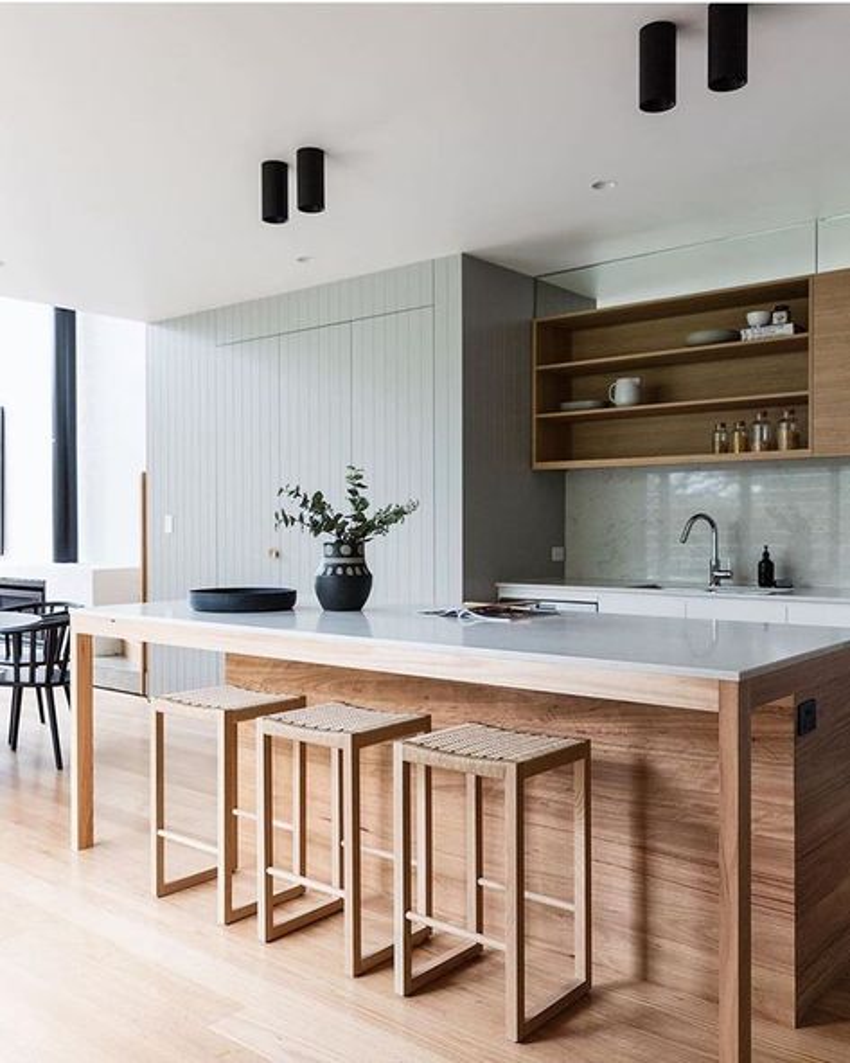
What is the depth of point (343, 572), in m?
3.215
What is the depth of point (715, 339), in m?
4.469
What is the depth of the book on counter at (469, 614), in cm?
300.4
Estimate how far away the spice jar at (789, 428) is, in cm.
427.3
